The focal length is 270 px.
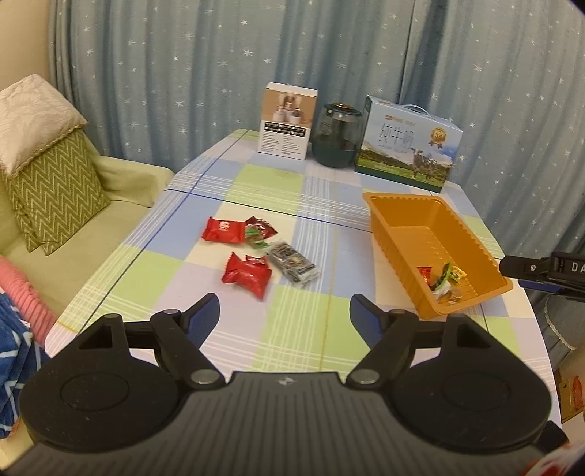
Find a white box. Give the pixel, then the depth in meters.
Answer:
(287, 126), 0.680 meters

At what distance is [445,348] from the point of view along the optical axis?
0.066 metres

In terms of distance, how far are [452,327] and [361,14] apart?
37.65 inches

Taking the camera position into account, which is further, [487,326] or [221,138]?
[221,138]

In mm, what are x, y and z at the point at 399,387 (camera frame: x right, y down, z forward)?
(27, 37, 53)

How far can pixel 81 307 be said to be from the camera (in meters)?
0.288

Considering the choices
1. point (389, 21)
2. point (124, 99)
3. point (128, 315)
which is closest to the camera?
point (128, 315)

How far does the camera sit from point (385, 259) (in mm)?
460

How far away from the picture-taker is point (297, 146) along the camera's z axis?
0.710m

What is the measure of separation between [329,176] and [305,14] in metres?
0.536

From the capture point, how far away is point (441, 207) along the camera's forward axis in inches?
20.53

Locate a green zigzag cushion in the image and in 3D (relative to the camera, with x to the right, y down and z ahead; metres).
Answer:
(55, 194), at (-0.828, -0.134, 0.717)

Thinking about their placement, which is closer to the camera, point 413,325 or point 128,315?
point 413,325

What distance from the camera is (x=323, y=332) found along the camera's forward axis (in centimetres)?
33.2

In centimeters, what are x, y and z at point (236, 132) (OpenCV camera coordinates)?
(-16.1, -32.6, 84.7)

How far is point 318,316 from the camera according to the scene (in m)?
0.352

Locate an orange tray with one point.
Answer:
(395, 234)

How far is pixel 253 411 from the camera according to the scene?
49 mm

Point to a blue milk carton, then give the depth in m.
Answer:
(408,147), 0.654 m

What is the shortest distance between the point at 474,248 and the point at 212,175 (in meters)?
0.575

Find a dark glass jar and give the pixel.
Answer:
(336,136)

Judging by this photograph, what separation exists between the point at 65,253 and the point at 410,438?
107.2 centimetres

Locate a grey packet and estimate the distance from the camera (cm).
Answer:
(293,262), 39.4 cm
